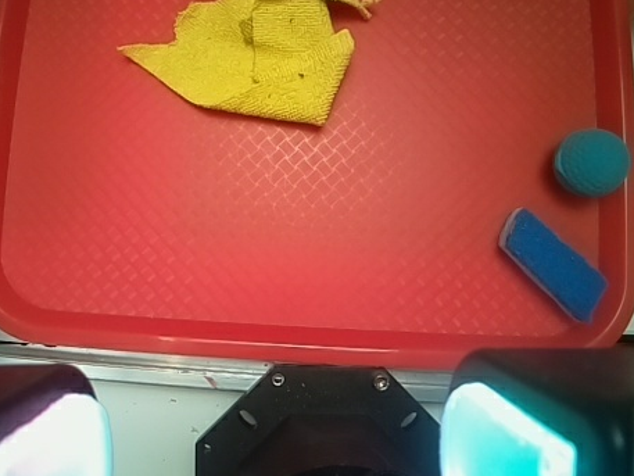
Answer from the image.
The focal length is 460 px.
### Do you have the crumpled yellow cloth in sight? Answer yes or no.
yes

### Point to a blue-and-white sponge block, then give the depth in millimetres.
column 552, row 265, 278 mm

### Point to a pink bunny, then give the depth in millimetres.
not in frame

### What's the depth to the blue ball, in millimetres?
~270 mm

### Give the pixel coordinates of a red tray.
column 257, row 306

